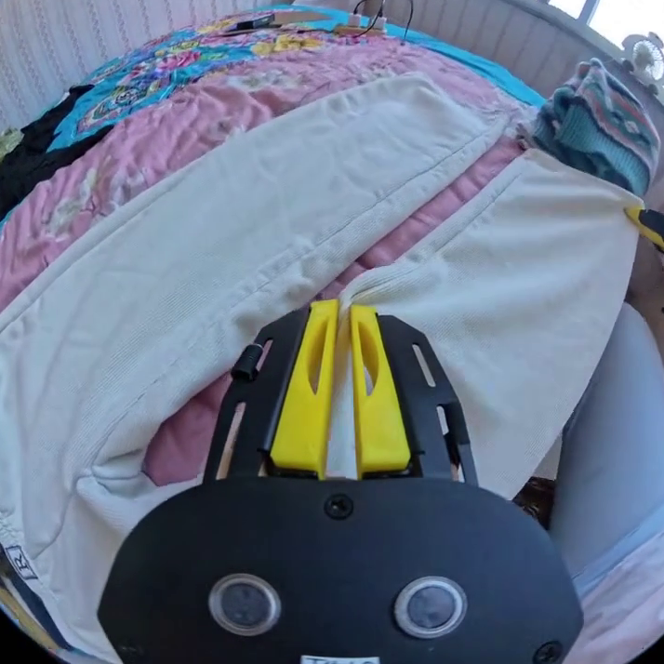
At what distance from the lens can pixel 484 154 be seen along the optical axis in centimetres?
34.1

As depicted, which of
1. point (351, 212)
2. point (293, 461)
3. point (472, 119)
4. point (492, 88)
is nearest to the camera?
point (293, 461)

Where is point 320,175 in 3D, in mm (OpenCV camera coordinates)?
(-18, -207, 309)

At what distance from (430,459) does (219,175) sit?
40.5 cm

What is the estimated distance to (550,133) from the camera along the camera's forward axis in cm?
31.2

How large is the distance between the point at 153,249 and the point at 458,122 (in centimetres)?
57.2

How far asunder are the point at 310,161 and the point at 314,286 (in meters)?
0.20

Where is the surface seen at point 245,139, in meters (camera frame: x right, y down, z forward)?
(-0.145, -0.302, 0.337)

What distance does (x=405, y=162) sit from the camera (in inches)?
12.57

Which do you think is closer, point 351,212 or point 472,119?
point 351,212

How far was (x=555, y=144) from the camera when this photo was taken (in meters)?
0.32

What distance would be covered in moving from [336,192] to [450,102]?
0.43 metres

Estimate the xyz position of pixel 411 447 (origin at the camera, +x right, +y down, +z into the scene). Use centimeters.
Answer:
(2.1, 3.2, 6.7)

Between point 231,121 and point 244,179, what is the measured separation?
17.2 cm

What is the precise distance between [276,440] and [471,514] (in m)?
0.05

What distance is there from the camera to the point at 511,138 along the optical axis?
37.2 centimetres

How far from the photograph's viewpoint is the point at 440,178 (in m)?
0.31

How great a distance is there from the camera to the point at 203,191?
11.91 inches

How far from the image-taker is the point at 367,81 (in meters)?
0.41

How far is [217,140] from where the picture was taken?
0.34 metres

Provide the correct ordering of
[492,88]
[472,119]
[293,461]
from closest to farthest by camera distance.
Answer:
[293,461] < [472,119] < [492,88]

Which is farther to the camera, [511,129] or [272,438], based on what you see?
[511,129]

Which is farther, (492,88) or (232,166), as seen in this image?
(492,88)
